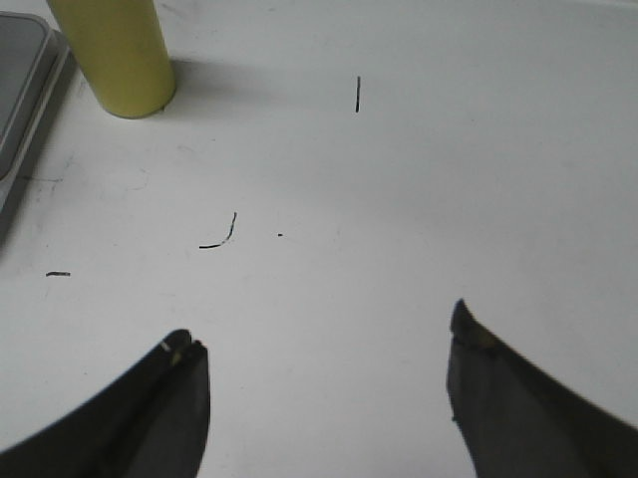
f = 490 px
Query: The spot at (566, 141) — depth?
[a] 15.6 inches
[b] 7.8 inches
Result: a
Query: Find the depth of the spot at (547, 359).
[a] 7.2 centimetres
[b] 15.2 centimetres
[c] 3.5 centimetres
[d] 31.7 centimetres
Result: d
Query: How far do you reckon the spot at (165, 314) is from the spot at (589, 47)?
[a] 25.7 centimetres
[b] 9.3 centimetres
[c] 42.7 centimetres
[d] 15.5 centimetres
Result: c
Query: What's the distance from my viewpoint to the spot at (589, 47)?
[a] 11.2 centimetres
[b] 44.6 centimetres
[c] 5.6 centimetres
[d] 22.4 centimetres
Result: b
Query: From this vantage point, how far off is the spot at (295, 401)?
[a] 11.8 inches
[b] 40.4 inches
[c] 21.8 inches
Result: a
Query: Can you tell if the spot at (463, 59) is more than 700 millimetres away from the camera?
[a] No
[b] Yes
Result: a
